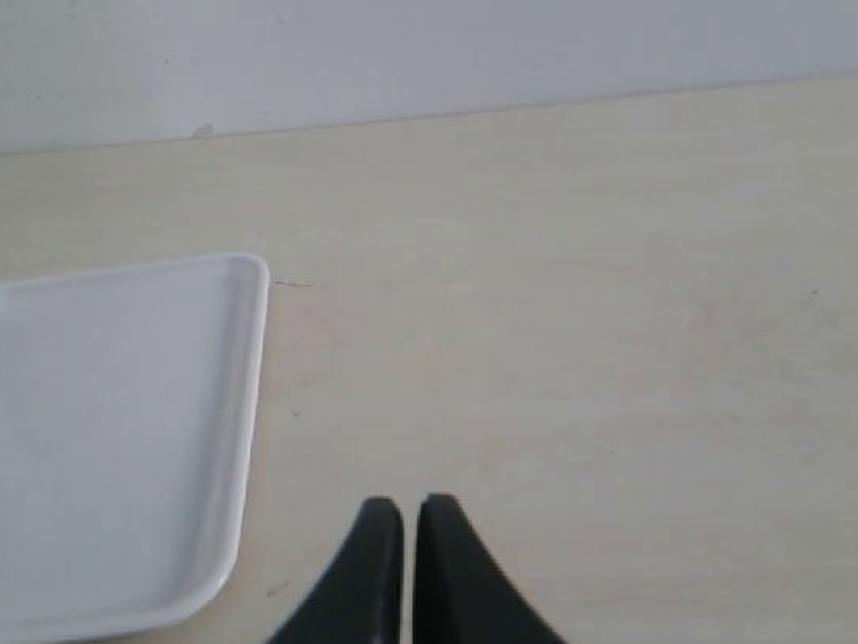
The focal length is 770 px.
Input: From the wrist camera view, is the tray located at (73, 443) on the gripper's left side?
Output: yes
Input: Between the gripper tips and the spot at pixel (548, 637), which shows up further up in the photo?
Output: In the photo, the gripper tips appear further up.
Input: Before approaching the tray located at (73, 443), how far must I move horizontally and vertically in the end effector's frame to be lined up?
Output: Move the gripper 6.5 in left and 4.3 in down.
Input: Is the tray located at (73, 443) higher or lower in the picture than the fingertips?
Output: The tray located at (73, 443) is higher in the picture.
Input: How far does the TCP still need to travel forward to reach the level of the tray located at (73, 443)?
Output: Looks like 9.7 in.
